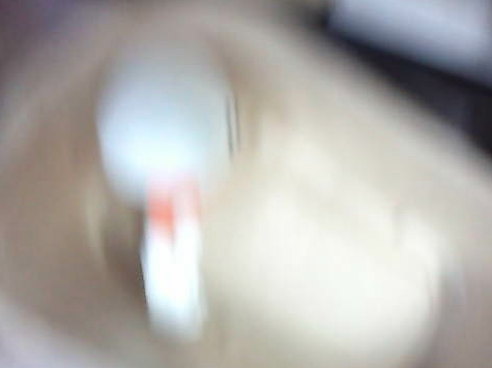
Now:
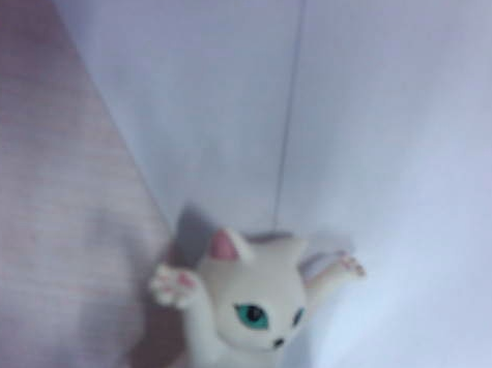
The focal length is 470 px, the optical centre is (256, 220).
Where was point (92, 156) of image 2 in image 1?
out of view
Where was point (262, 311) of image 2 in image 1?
out of view
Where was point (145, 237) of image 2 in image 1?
out of view
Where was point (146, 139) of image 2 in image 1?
out of view
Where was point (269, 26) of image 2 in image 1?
out of view
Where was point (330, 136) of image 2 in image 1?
out of view
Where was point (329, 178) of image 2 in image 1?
out of view
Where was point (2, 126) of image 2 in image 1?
out of view
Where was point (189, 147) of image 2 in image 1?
out of view
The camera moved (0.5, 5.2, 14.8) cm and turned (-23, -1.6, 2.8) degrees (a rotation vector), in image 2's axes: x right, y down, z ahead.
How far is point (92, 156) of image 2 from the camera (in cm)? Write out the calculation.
Match in image 1: out of view, so can't triangulate
Depth by eye ≈ 7.7 cm
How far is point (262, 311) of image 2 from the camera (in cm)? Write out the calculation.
Match in image 1: out of view, so can't triangulate
Depth by eye ≈ 7.3 cm
